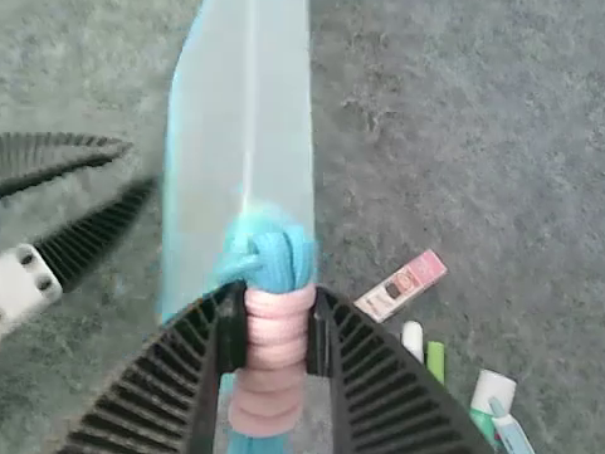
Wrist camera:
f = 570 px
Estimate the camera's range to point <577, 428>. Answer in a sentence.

The camera sees point <577, 428> at a depth of 0.332 metres.

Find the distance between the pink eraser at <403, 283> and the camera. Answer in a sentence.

The pink eraser at <403, 283> sits 0.320 metres from the camera.

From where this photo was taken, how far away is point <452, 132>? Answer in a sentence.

From where the picture was taken, point <452, 132> is about 0.360 metres away.

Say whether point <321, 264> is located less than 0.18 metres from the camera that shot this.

no

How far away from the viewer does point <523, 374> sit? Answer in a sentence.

Point <523, 374> is at a depth of 0.334 metres.

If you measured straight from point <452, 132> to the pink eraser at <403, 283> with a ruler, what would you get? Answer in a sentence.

As the crow flies, point <452, 132> to the pink eraser at <403, 283> is 0.108 metres.

